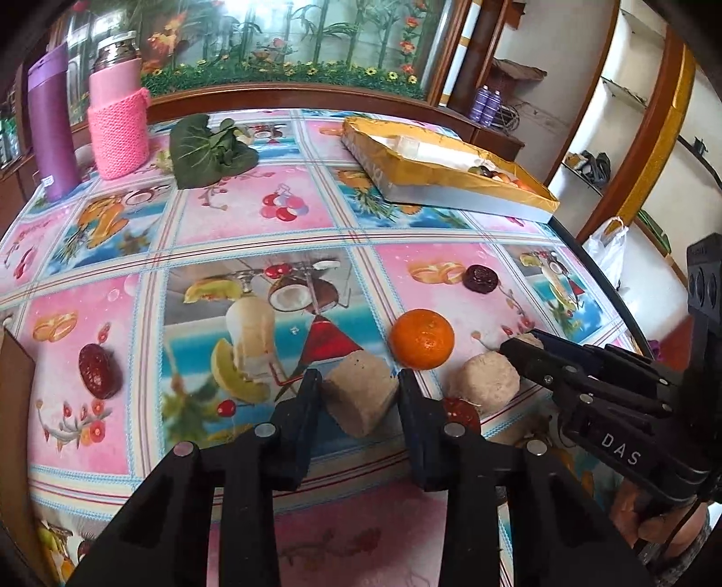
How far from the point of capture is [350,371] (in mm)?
107

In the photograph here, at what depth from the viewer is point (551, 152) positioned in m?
1.07

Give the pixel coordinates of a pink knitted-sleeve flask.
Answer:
[118, 113]

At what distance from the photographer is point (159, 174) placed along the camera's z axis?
0.22m

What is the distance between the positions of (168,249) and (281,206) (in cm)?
9.9

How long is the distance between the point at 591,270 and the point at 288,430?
42.5 centimetres

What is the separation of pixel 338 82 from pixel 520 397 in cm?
129.5

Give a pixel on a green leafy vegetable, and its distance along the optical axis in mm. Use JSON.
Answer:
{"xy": [212, 151], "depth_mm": 221}

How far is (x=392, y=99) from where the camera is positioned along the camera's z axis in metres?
0.99

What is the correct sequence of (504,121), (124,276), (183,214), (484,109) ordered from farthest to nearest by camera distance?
1. (504,121)
2. (484,109)
3. (183,214)
4. (124,276)

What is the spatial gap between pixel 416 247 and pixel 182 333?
177 millimetres

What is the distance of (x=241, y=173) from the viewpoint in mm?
243

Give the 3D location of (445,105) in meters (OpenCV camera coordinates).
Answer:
(0.484, -1.124, 1.224)

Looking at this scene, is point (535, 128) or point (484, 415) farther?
point (535, 128)

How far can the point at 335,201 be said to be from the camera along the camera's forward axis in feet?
0.77

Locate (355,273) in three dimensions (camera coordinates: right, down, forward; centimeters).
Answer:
(-0.3, -2.0, 18.1)

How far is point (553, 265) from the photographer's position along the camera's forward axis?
0.875 feet

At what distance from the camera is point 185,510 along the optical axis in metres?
0.04

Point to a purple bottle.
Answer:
(52, 131)

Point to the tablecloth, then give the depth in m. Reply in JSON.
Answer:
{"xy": [280, 217], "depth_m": 0.205}

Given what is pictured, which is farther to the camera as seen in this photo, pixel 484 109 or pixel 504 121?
pixel 504 121
